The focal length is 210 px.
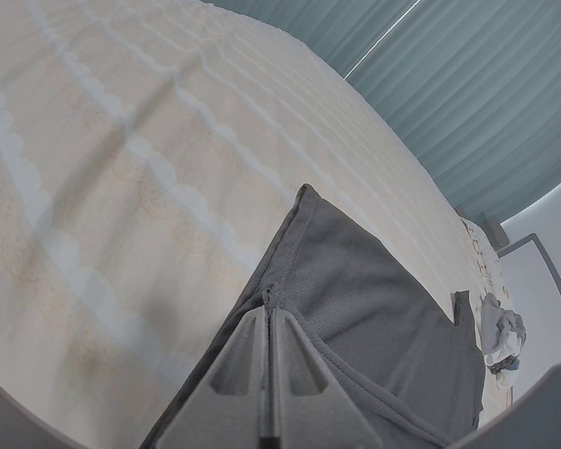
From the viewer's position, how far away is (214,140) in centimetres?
16.2

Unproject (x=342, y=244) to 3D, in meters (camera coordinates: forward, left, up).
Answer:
(0.187, -0.056, -0.018)

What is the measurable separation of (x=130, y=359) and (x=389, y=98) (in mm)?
1712

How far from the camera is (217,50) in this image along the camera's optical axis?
251 mm

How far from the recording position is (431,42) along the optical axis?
88.1 cm

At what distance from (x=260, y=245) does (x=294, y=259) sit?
2.6 centimetres

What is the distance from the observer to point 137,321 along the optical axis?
0.08 m

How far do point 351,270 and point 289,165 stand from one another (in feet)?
0.39

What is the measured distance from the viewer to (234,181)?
0.16 metres

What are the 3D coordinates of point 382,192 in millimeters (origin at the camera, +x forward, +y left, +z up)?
(347, -181, 54)

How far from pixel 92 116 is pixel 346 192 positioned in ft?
0.87

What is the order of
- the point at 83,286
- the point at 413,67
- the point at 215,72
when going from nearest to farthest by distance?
the point at 83,286 → the point at 215,72 → the point at 413,67

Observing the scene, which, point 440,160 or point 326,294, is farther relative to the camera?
point 440,160

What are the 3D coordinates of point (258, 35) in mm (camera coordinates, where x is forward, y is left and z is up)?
(447, 55, 523)

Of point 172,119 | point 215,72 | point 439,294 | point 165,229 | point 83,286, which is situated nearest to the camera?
point 83,286

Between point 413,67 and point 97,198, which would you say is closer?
point 97,198

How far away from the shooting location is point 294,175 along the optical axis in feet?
0.68

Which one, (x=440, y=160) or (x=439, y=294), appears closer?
(x=439, y=294)

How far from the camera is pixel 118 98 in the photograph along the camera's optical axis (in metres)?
0.12

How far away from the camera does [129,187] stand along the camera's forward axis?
103 millimetres

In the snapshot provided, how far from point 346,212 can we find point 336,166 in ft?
0.25

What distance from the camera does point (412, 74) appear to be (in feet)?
3.50

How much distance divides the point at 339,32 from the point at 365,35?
17.6cm
